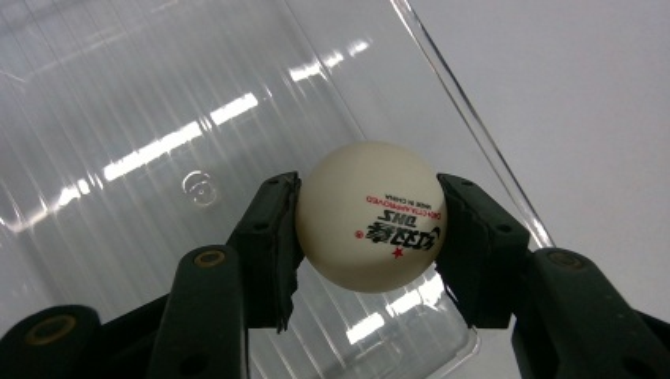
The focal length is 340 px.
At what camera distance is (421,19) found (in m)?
0.172

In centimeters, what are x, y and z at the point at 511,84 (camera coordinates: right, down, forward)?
(9.0, -5.4, 17.5)

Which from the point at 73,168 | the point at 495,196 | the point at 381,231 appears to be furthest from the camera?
the point at 495,196

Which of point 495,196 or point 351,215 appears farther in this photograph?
point 495,196

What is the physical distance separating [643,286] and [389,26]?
0.610 ft

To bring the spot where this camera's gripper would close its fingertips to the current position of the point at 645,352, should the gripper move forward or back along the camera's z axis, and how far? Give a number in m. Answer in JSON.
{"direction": "back", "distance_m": 0.068}

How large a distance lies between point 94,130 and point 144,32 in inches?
1.95

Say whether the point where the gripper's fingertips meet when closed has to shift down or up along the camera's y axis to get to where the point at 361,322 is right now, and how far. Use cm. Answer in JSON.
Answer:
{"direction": "down", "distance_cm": 5.3}

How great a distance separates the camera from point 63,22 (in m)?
0.150

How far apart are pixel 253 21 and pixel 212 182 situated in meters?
0.078

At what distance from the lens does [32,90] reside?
14.7 centimetres

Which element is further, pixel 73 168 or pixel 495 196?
pixel 495 196

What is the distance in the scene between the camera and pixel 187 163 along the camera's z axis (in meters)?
0.152

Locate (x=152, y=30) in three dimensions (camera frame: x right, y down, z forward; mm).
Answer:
(-83, -72, 155)

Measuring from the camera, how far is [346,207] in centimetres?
6.9

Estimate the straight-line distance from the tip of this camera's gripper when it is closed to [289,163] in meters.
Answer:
0.057

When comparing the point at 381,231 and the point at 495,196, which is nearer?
the point at 381,231

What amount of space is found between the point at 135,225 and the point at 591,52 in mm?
244

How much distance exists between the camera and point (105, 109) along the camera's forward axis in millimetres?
150

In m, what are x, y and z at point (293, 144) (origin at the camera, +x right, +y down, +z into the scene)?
(-0.019, -0.021, 0.158)

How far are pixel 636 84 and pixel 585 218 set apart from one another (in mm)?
81

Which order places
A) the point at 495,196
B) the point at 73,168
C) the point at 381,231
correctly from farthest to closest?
the point at 495,196 → the point at 73,168 → the point at 381,231

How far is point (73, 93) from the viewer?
14.9cm

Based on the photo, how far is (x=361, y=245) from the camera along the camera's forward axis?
6.9cm

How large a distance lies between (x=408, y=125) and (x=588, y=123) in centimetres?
9.9

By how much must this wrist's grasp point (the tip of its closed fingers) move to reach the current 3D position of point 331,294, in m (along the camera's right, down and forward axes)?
(-0.011, 0.040, 0.041)

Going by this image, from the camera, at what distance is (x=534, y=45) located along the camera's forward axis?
179 mm
